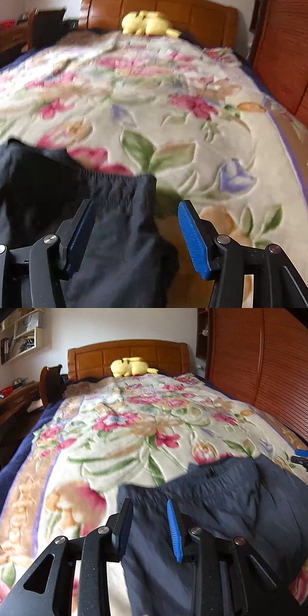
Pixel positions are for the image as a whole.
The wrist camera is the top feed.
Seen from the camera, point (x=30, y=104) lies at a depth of 0.434 meters.
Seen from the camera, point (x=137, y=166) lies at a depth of 0.309 meters.
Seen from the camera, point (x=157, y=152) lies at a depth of 0.346 meters.
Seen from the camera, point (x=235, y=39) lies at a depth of 1.279 meters.
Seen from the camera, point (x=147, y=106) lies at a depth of 0.478 meters.
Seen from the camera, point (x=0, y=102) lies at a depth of 0.436 meters.
